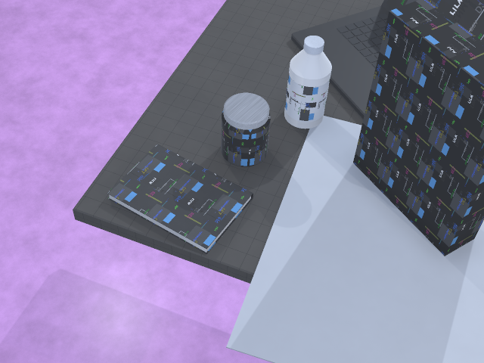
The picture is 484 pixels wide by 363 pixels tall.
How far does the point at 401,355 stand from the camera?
0.85m

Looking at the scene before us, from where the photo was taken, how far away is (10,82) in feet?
7.13

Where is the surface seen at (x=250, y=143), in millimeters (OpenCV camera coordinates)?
(13, -57, 1005)

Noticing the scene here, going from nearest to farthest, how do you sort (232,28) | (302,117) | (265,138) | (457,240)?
1. (457,240)
2. (265,138)
3. (302,117)
4. (232,28)

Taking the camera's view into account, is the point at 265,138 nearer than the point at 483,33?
Yes

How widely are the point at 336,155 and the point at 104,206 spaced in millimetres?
368

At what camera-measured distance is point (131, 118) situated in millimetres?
2085

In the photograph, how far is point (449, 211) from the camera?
2.959 ft

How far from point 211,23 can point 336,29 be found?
237mm

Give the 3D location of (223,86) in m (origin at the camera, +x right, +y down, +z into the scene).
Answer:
(-0.032, -0.165, 1.172)

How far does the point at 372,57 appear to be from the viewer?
47.79 inches

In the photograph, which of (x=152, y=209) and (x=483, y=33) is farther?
(x=483, y=33)

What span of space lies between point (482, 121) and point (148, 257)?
1.13 meters

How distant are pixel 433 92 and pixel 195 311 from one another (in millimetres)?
989

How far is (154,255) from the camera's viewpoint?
1.76 m

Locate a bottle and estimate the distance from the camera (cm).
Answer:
(308,85), 103.7 cm

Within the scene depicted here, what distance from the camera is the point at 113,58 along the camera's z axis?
7.440 ft

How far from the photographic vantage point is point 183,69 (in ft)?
3.93
